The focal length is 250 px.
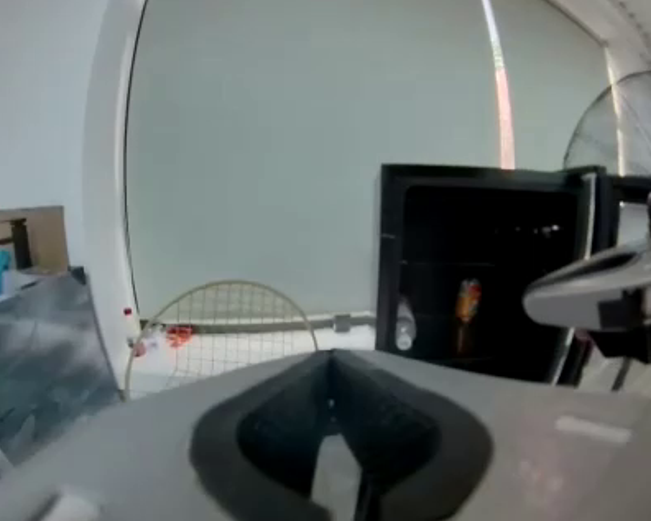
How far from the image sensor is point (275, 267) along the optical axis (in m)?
0.990

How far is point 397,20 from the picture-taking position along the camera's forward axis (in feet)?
2.555

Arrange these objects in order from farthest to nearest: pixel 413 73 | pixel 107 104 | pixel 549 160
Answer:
pixel 549 160 > pixel 413 73 > pixel 107 104

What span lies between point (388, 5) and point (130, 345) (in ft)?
6.043

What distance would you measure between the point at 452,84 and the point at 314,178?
2.583ft

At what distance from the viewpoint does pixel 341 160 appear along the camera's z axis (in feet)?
3.019

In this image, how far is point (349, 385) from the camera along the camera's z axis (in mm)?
98

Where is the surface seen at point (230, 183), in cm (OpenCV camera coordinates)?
(-36.3, -29.0, 88.3)

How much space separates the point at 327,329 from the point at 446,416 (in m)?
1.062

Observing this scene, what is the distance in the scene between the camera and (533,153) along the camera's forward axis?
3.392ft

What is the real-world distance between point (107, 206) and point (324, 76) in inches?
39.24

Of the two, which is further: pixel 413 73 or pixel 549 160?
pixel 549 160

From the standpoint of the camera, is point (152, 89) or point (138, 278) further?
point (138, 278)

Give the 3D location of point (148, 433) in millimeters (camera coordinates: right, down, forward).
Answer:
(-44, 46, 50)

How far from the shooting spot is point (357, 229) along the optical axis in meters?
0.997

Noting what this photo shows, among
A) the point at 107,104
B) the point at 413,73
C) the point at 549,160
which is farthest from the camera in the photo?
the point at 549,160

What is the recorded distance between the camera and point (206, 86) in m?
0.762

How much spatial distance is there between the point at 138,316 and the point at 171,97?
3.055 ft

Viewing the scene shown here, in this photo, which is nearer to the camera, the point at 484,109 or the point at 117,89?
the point at 117,89

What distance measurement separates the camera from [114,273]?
2.652ft

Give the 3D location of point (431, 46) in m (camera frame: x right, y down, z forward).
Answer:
(0.491, -0.954, 0.831)

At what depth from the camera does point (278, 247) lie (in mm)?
973

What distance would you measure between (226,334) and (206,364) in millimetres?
164
